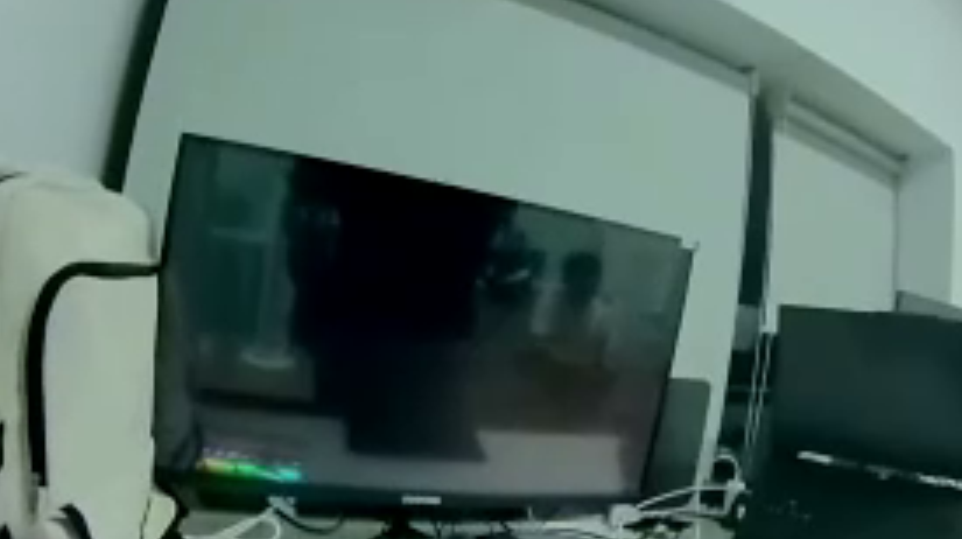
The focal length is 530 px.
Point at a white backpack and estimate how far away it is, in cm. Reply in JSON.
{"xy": [36, 523], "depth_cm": 30.5}
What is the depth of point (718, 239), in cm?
116.3
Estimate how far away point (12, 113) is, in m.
0.480
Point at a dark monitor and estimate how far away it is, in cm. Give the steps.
Position in the image: (379, 341)
Opposite edges: (379, 509), (439, 186)
Apparent size = sqrt((439 - 379)**2 + (509 - 186)**2) = 329 px
True size ~ 37.2 cm
Distance = focal length * true size / apparent size = 530 * 37.2 / 329 = 59.9 cm
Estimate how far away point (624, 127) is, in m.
1.071
